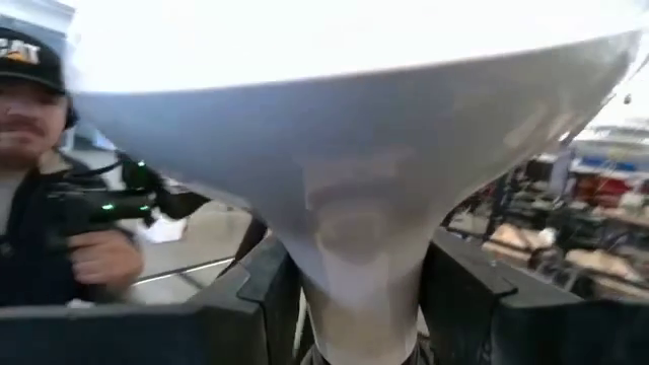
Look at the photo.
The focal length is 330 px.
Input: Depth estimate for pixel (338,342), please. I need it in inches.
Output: 3.4 in
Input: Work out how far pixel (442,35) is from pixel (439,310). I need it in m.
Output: 0.066 m
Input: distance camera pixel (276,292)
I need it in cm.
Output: 6.7 cm
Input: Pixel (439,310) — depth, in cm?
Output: 8.1 cm
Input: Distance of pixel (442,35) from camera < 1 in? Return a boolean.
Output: False
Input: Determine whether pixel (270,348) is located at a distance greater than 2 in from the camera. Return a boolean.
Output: True
